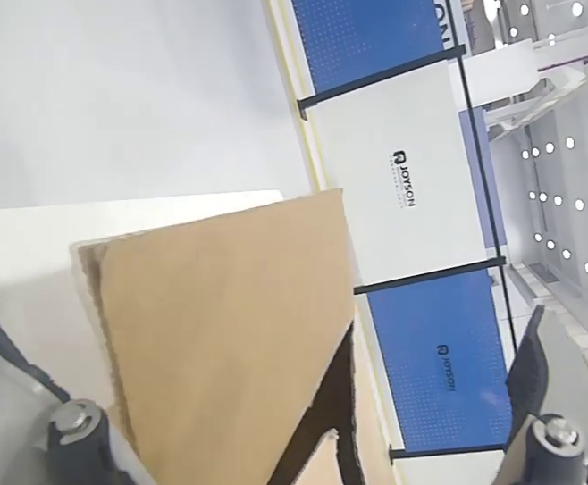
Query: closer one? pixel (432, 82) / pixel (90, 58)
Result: Pixel (90, 58)
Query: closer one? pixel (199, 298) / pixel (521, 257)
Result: Pixel (199, 298)
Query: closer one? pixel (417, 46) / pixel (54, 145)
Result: Pixel (54, 145)
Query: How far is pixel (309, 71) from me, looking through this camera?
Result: 3.16 meters
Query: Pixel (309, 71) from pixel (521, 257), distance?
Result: 5.19 meters
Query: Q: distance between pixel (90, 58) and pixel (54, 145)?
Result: 0.35 meters
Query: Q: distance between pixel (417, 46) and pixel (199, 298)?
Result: 3.15 meters
